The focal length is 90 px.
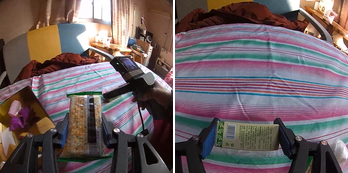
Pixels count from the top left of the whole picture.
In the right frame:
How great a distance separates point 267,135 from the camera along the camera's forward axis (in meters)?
0.091

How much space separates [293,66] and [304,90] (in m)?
0.053

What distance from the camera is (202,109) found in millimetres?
121

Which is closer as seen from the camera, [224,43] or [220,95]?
[220,95]

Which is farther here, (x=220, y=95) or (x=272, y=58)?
(x=272, y=58)

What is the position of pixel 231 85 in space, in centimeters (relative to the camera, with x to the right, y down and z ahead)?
(-4.9, -0.3, 14.7)

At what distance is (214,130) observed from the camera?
0.084m

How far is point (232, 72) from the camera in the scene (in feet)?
0.517

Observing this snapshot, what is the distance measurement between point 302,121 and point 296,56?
0.452 feet

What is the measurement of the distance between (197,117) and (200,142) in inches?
2.79

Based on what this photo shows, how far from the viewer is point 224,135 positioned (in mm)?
87

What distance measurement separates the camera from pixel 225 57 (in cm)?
17.3

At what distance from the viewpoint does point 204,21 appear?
284mm

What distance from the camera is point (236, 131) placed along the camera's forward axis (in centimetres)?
9.0

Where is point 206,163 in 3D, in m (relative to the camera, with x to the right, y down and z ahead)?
(-0.073, 0.108, 0.082)

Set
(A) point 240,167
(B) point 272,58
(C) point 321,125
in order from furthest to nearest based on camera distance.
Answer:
(B) point 272,58 > (C) point 321,125 > (A) point 240,167
